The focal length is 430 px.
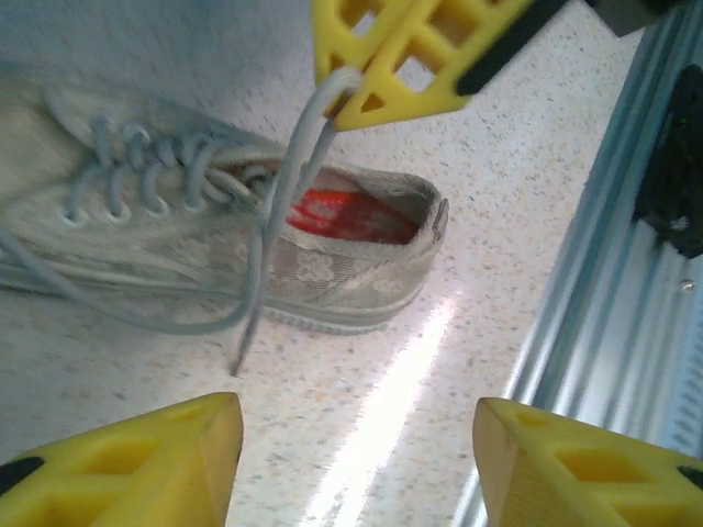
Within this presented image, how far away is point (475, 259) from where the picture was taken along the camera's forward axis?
0.28m

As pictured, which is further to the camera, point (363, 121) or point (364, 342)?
point (364, 342)

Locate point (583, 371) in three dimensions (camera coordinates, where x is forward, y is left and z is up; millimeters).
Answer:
(295, -162, -76)

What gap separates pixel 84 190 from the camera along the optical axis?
6.53 inches

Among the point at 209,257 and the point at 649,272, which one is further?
the point at 649,272

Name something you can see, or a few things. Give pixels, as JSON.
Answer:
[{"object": "thin white lace", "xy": [288, 181]}]

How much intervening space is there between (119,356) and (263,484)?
9.3 cm

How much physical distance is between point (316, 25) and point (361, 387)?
0.18 metres

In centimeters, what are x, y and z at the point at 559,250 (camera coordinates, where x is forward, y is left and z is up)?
(31.4, -15.3, 0.9)

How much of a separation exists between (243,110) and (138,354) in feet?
0.48

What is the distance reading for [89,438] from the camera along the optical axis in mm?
70

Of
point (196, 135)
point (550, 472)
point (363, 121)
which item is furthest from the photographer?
point (196, 135)

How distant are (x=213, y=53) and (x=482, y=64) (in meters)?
0.21

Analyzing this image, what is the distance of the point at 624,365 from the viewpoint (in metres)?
0.31

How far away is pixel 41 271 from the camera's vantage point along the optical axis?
0.538 ft

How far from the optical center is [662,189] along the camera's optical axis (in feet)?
1.17

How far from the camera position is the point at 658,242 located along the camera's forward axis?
0.35 metres

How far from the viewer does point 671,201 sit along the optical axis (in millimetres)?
356
